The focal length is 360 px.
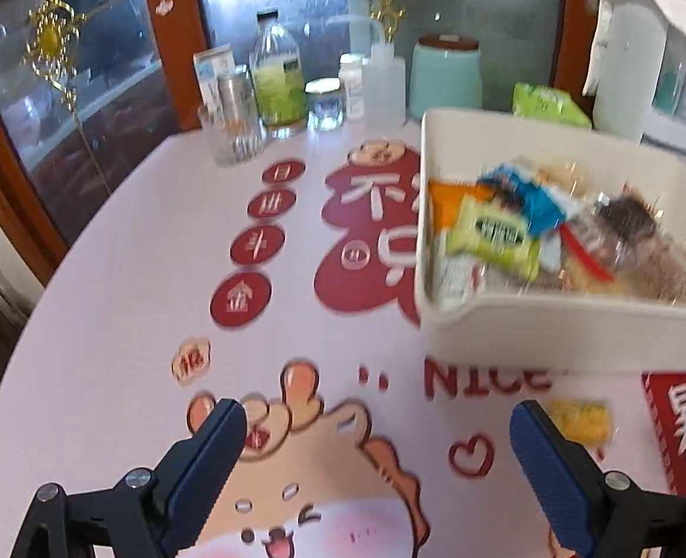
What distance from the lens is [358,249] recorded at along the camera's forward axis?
0.325 m

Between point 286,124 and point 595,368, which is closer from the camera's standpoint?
point 595,368

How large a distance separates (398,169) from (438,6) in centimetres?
31.8

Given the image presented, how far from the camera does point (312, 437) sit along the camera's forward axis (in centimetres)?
21.2

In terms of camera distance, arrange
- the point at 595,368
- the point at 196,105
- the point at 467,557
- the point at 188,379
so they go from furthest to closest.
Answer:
the point at 196,105
the point at 188,379
the point at 595,368
the point at 467,557

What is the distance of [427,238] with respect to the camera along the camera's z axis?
0.719 ft

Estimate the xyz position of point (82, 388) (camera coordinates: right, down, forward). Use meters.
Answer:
(-0.238, 0.091, 0.252)

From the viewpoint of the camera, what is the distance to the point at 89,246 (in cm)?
39.7

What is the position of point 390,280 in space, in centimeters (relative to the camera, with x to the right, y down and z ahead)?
(3.8, 0.1, 29.5)

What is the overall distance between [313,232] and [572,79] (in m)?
0.535

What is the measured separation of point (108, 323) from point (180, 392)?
0.130 meters

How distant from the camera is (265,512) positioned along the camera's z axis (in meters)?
0.181

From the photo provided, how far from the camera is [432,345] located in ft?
0.723

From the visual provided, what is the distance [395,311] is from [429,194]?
94 mm

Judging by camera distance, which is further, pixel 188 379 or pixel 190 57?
pixel 190 57

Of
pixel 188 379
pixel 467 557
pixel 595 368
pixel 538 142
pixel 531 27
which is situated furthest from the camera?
pixel 531 27

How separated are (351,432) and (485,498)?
0.093m

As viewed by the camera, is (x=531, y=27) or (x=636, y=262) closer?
(x=636, y=262)

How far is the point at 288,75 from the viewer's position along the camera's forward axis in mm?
447

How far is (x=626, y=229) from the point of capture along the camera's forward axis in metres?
0.214

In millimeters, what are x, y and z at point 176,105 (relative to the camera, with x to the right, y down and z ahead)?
(-309, -320, 559)

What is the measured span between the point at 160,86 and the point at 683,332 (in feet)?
6.935

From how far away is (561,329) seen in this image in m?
0.177
